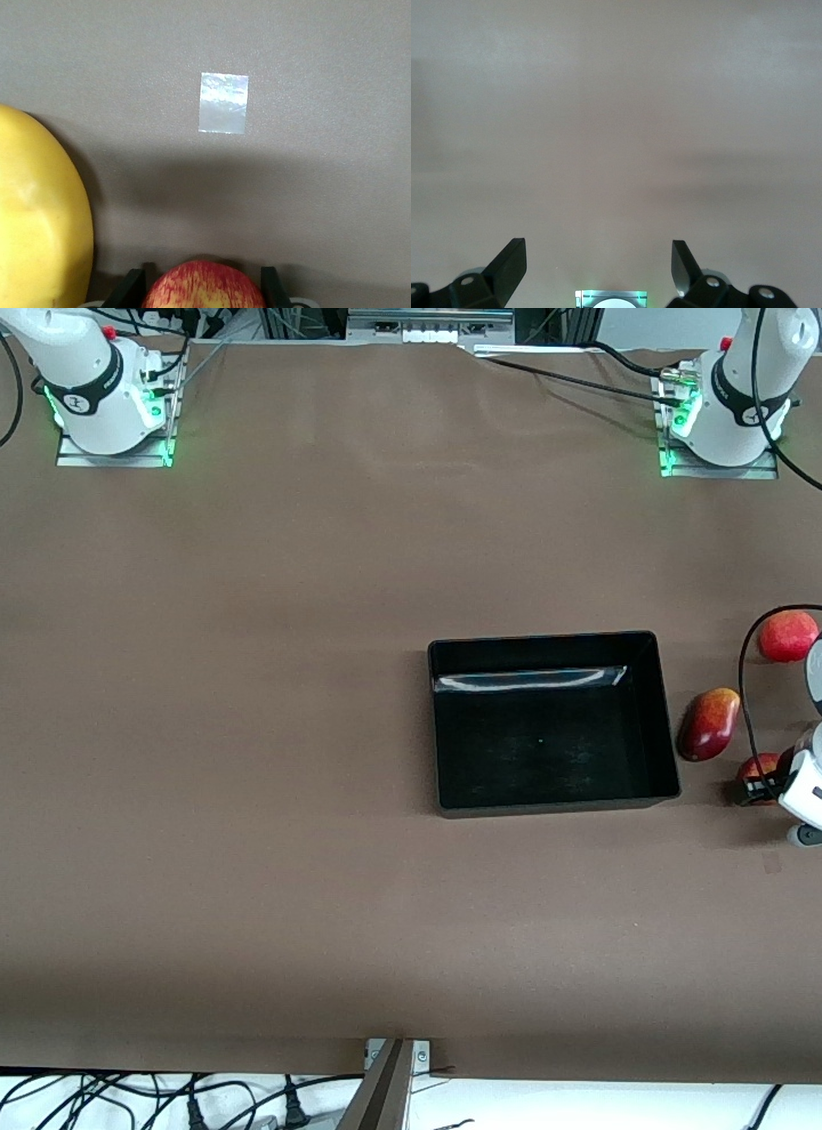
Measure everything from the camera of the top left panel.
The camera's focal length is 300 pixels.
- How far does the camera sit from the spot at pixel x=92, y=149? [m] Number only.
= 0.157
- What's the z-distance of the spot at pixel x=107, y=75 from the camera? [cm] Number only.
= 15.4
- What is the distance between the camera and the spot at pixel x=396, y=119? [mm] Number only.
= 149
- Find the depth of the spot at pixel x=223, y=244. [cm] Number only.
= 15.7
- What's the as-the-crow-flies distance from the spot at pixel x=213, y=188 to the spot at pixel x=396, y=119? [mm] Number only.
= 101
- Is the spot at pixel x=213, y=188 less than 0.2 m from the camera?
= yes
